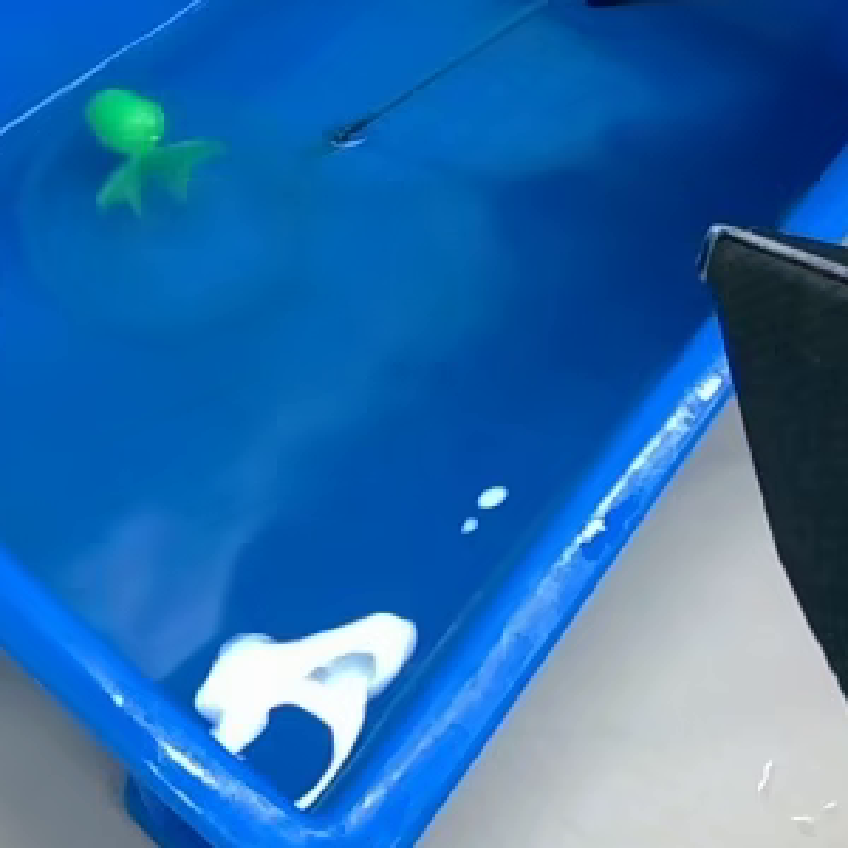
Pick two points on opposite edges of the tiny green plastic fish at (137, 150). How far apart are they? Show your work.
Actual size: about 2.7 cm
Edge pixels: (102, 206), (162, 114)
Size in pixels = sqrt((162 - 102)^2 + (206 - 114)^2) = 110 px
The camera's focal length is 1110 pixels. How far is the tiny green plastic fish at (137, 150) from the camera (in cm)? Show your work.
Distance from the camera = focal length * actual size / size in pixels = 1110 * 2.7 / 110 = 27.2 cm
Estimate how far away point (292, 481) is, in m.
0.228
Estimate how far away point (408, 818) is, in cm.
13.6
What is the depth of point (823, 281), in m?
0.080
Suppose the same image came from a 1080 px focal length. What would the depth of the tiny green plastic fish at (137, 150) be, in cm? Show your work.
Distance from the camera = focal length * actual size / size in pixels = 1080 * 2.7 / 110 = 26.5 cm
